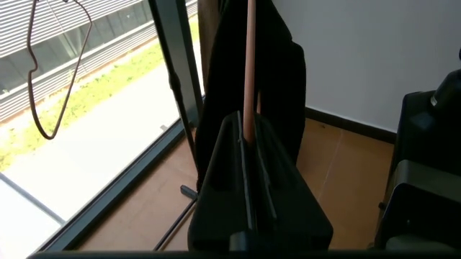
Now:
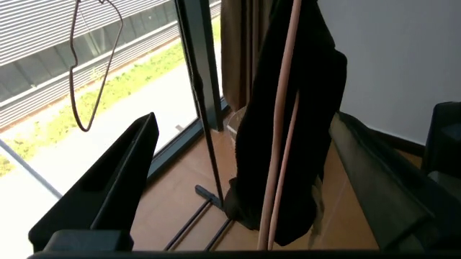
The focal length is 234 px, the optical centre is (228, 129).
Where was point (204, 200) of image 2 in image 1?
[190, 200]
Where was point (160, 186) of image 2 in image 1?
[147, 188]
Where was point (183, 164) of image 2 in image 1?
[169, 164]
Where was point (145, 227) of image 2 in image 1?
[132, 230]
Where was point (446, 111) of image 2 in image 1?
[414, 101]
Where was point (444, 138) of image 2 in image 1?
[412, 127]
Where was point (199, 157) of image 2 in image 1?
[183, 156]
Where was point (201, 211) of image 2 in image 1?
[187, 210]
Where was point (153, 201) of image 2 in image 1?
[139, 204]
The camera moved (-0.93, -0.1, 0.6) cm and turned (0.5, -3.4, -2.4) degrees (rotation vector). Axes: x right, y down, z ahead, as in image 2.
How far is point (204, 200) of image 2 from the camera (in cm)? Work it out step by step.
Match in image 1: (190, 200)
Lens distortion: small
With the camera's turn undone = (190, 200) rotated by (-0.5, 3.4, 2.4) degrees = (201, 200)
Parallax in x = 201 - 204 = -3 px, too small to triangulate
Depth ~ 139.6 cm
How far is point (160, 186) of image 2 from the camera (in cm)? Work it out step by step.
Match in image 1: (147, 188)
Lens distortion: small
With the camera's turn undone = (147, 188) rotated by (-0.5, 3.4, 2.4) degrees = (160, 186)
Parallax in x = 160 - 160 = 0 px, too small to triangulate
Depth ~ 148.9 cm
